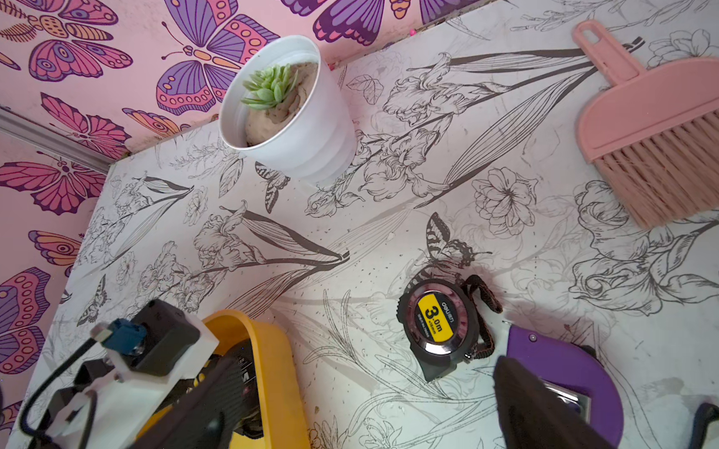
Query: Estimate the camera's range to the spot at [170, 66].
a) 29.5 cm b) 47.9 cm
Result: b)
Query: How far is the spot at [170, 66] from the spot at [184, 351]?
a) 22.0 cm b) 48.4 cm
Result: b)
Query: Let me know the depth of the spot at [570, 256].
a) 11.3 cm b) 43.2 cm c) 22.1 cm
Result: c)
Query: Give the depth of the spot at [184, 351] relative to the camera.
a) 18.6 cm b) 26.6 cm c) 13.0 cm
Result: a)
